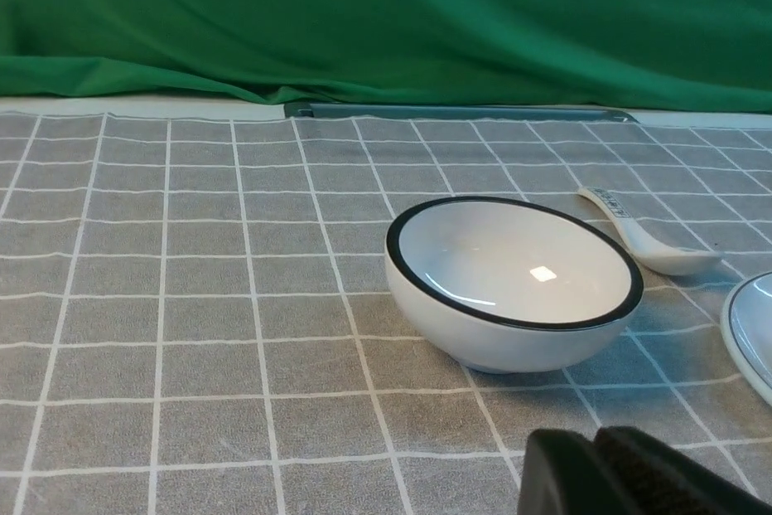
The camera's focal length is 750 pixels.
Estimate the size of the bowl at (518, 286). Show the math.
Actual size ≈ 11.2 cm
Opposite edges: (388, 284), (643, 284)
Apparent size = 643 − 388 = 255 px
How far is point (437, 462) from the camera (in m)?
0.307
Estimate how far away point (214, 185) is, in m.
0.495
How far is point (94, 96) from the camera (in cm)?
59.8
